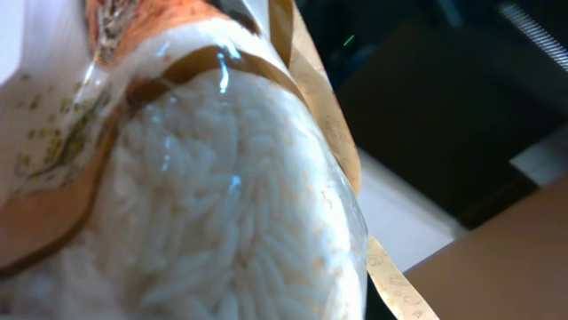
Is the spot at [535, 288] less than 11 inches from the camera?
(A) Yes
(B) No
B
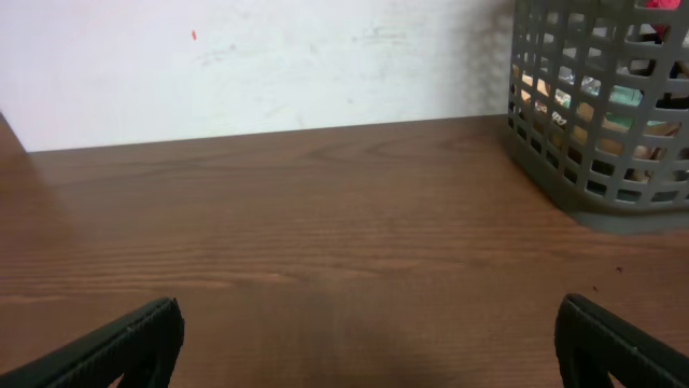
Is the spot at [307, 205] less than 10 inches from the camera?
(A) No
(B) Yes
A
